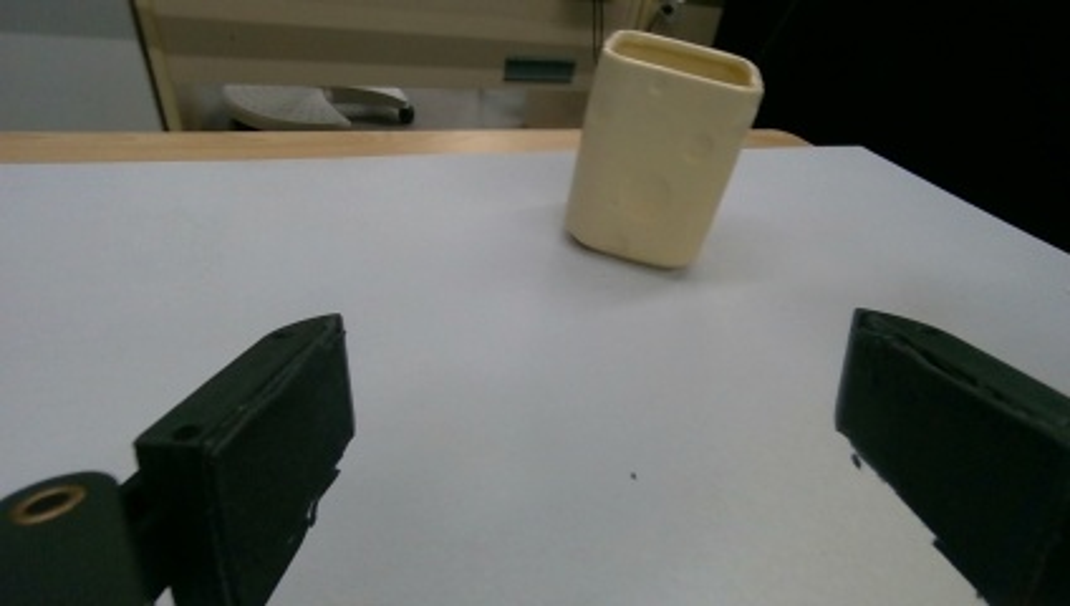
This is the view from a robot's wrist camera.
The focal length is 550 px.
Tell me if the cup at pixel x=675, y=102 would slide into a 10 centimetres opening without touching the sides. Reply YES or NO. YES
